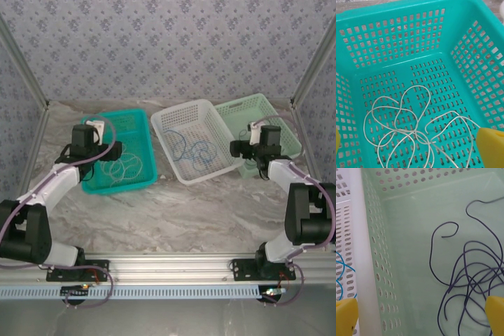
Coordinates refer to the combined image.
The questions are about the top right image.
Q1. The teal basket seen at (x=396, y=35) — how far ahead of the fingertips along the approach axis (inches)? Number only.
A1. 6.7

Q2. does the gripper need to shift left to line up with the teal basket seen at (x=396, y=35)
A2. Yes.

